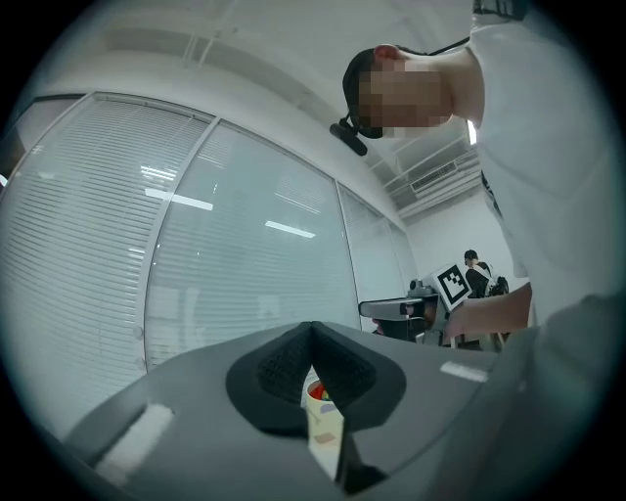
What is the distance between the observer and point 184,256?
41.7 cm

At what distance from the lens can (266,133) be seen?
2.918 ft

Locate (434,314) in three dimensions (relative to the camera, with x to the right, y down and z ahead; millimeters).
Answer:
(192, 103, 183)

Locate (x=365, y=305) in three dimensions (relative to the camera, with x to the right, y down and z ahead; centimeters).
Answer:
(9.0, 9.7, 23.7)

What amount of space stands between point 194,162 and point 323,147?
4.356ft

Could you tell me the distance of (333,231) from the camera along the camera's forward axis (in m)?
1.009

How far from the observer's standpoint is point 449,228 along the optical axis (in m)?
2.143

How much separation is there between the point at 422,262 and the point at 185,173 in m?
3.238

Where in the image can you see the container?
(315, 393)

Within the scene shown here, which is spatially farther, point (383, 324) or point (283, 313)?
point (283, 313)

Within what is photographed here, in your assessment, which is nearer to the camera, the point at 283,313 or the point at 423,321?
the point at 423,321

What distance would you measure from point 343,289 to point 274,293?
456 millimetres

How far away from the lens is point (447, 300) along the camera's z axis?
175 millimetres

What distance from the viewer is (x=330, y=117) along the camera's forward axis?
1.611m

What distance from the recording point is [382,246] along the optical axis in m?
1.532

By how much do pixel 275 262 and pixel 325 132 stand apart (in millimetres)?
1912

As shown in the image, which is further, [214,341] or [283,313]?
[283,313]

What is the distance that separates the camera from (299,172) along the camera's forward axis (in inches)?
39.27
